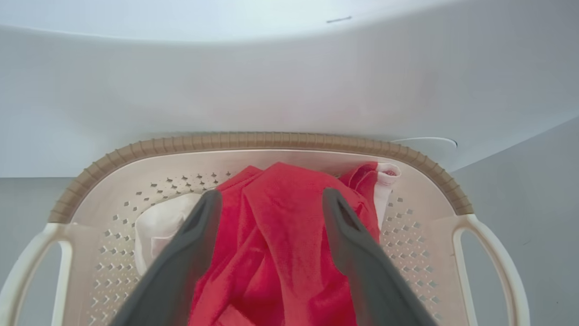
For my depth test, please say which of pixel (167,93) and pixel (466,20) is the farther object.
pixel (167,93)
For my depth test, please say which of pixel (501,227) and pixel (96,39) is the farther object.
pixel (501,227)
For my depth test, please say which of pixel (40,18) and pixel (552,22) is the farther object.
pixel (552,22)
What depth does the camera see pixel (63,29) at, in centimetres?
11.9
How long would a straight line from pixel (552,22) to pixel (501,227) be, in centimetres?
34.2
